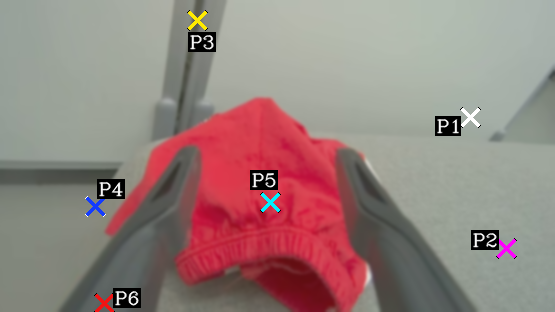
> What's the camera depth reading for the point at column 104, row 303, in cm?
Approx. 6 cm.
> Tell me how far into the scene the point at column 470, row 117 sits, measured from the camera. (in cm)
Approx. 97 cm.
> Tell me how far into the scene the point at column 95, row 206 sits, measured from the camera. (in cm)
Approx. 66 cm.
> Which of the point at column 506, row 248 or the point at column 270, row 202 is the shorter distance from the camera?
The point at column 270, row 202.
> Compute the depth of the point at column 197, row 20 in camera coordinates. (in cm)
Approx. 55 cm.
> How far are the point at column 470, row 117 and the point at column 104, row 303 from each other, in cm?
Approx. 108 cm.
